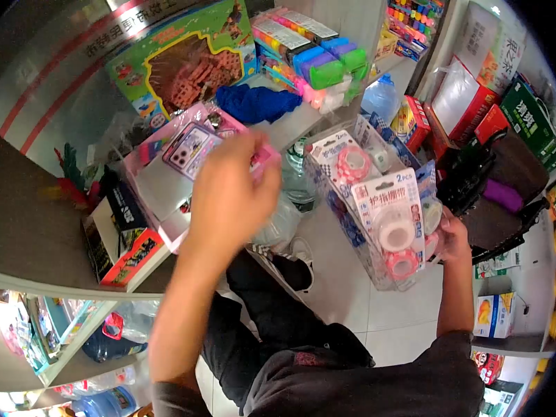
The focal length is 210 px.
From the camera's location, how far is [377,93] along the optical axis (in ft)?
3.075

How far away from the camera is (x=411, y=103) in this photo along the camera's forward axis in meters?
0.930

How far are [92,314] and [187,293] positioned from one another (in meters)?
0.313

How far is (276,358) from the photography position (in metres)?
0.433

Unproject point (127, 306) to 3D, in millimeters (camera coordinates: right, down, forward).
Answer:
(-575, 378, 610)

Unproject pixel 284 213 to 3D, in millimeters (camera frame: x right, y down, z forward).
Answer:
(22, 16, 715)

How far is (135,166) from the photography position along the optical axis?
0.364 metres

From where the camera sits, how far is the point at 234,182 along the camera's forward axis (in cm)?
19.8

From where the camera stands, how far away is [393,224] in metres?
0.234

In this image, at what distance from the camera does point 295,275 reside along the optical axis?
895 mm

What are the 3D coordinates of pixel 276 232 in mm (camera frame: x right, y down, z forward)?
(-5, 80, 723)

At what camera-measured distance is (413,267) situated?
0.805 ft

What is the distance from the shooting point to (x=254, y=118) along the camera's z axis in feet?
1.316

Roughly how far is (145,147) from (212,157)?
0.918 ft

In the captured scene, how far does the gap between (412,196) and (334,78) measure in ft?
0.739
